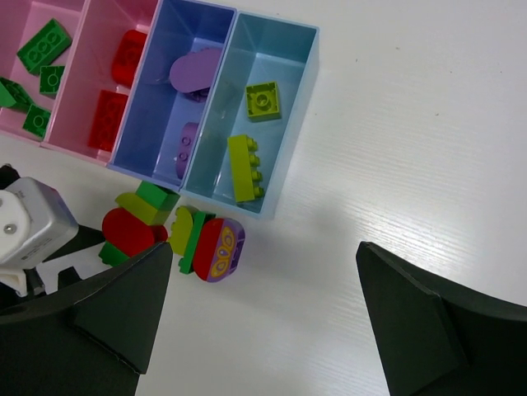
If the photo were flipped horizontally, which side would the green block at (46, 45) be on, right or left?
right
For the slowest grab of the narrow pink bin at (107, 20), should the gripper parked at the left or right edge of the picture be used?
right
